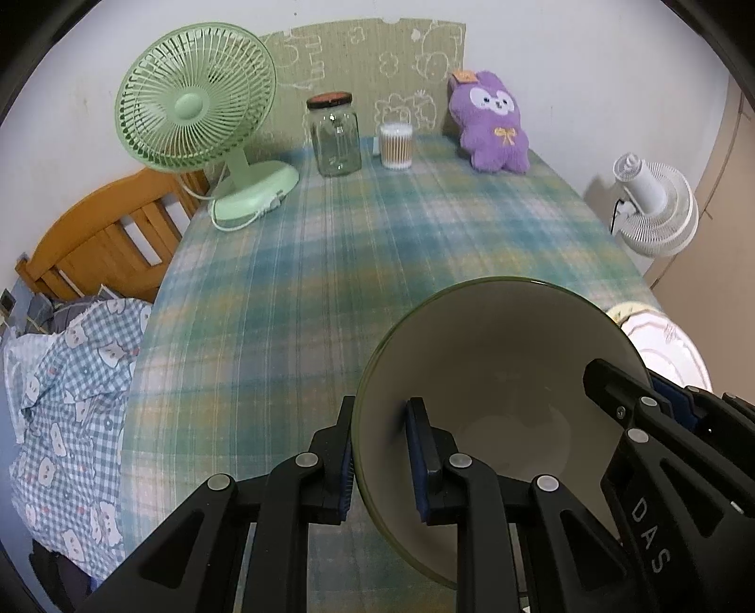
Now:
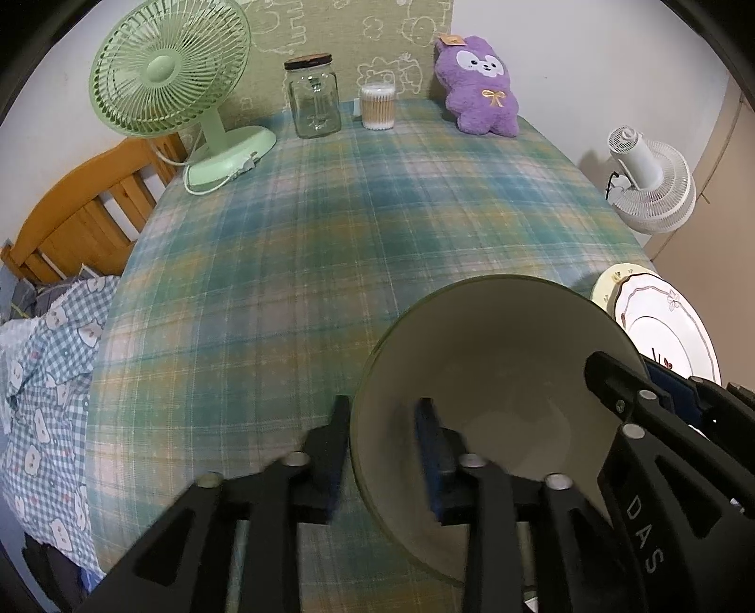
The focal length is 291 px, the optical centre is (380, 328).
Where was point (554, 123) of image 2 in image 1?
[562, 153]
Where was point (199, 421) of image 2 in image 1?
[243, 451]
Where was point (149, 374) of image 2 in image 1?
[190, 407]
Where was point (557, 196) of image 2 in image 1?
[565, 235]
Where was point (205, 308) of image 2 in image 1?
[243, 348]
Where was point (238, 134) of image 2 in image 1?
[261, 169]
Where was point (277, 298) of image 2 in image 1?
[313, 342]
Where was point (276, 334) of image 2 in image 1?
[314, 375]
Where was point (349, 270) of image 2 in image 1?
[379, 317]
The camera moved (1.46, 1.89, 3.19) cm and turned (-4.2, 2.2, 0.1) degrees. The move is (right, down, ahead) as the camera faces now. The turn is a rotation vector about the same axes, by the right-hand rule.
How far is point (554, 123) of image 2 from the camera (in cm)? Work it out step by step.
Match in image 1: (562, 153)
Lens distortion: too large to triangulate
Depth ≈ 47.9 cm
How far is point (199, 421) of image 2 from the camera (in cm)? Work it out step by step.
Match in image 1: (243, 451)
Lens distortion: too large to triangulate
Depth ≈ 18.5 cm
